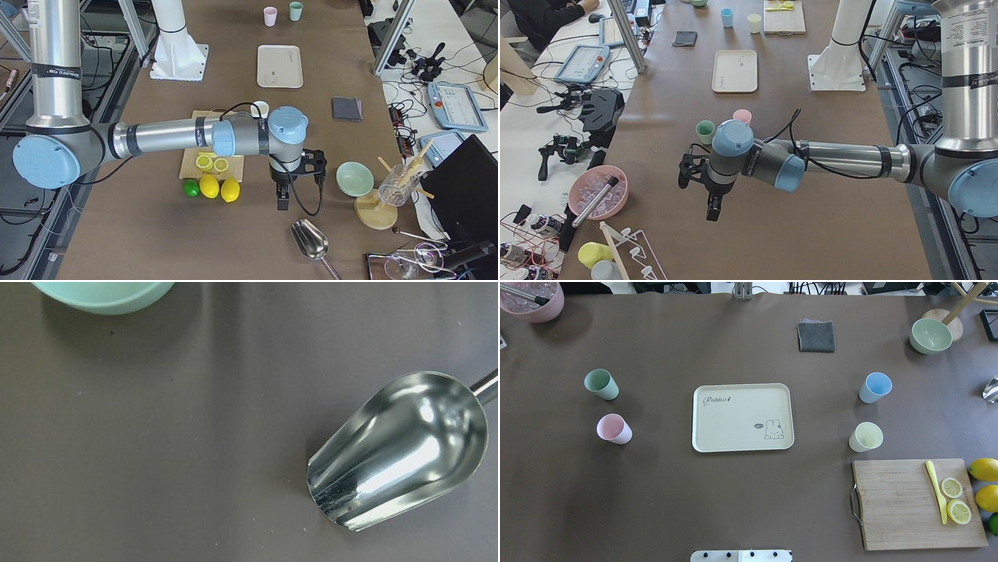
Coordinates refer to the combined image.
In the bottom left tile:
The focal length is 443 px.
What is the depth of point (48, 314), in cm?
37.6
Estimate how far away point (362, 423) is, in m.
0.358
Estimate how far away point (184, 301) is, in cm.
38.0
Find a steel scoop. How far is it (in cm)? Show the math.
Location: (399, 448)
Edge pixels: (413, 373), (482, 455)
Span in the image = sqrt((482 - 413)^2 + (455 - 373)^2) = 107 px
Physical span: about 8.5 cm
Distance = focal length * physical span / span in the image = 443 * 8.5 / 107 = 35.2 cm
